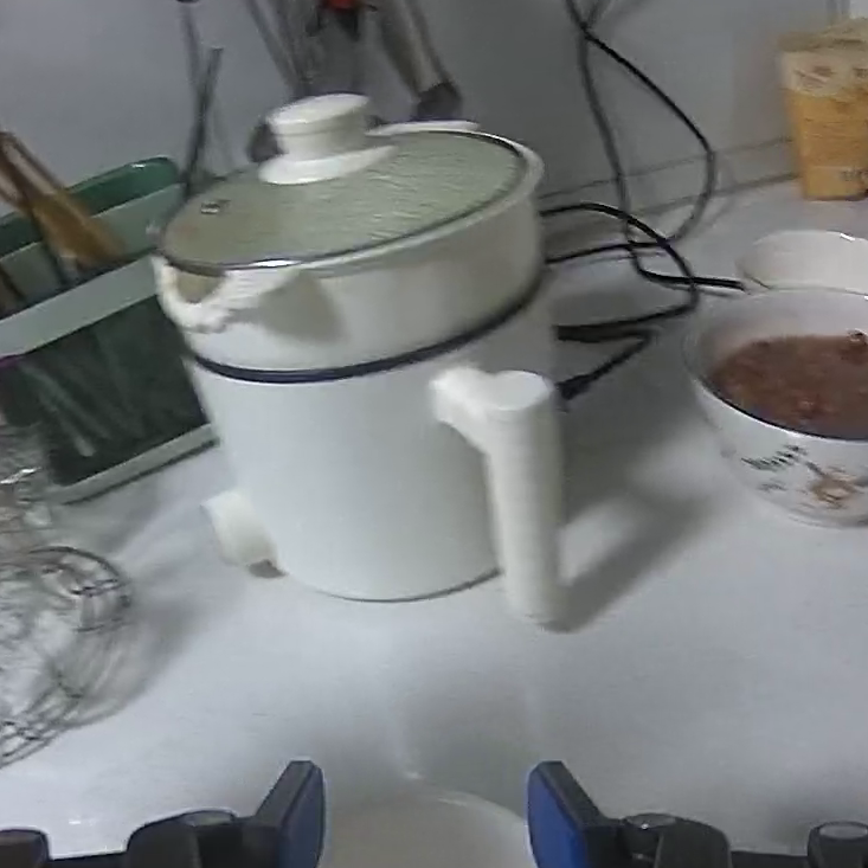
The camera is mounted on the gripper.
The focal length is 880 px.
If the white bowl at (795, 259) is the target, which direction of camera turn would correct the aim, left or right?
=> right
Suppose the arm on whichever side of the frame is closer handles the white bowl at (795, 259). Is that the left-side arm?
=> no
